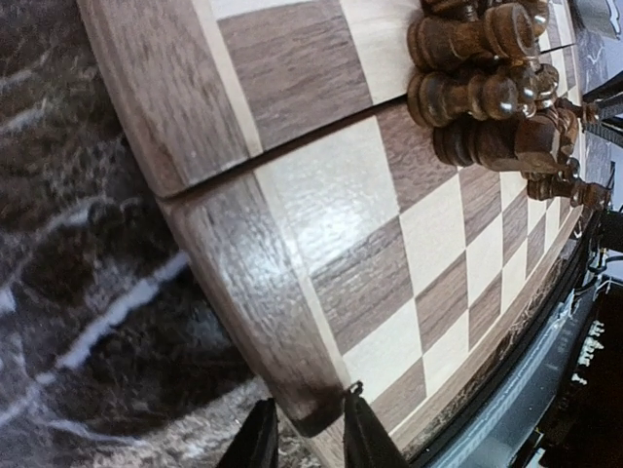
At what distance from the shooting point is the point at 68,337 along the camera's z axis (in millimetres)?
72

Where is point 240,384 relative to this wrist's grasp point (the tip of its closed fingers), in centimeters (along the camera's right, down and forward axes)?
(-2.4, -0.3, 1.2)

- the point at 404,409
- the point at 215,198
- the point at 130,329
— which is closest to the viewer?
the point at 215,198

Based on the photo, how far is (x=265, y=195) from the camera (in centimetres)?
6.6

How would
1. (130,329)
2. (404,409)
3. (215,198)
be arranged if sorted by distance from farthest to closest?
(404,409) → (130,329) → (215,198)

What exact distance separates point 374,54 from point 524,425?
2.072ft

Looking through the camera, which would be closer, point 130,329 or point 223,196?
point 223,196

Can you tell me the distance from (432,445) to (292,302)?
8.81 inches

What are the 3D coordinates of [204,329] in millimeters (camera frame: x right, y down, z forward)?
(-29, 28, 94)

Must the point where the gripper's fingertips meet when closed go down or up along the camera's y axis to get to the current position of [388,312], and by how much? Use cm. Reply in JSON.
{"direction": "up", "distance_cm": 3.1}

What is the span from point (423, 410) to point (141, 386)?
116 mm

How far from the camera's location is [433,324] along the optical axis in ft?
0.37

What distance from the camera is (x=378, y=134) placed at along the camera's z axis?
78 millimetres

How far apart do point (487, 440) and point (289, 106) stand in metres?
0.41

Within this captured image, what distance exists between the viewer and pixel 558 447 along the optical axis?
0.58 metres

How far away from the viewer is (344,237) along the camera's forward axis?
79 millimetres

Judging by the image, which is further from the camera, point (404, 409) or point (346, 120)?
point (404, 409)

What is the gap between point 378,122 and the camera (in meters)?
0.08

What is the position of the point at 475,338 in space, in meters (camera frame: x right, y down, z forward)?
(0.081, 0.049, 0.138)

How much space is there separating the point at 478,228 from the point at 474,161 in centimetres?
4.1

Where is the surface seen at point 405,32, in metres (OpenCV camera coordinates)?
(0.027, -0.054, 0.076)

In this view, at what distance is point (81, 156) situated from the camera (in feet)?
0.22

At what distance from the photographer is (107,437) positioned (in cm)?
8.2

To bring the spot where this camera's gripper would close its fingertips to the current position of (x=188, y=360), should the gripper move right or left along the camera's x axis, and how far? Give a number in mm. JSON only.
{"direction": "left", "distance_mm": 37}

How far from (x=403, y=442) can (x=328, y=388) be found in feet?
0.24

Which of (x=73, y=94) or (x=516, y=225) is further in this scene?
(x=516, y=225)

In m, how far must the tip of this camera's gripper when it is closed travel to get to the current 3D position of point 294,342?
0.03
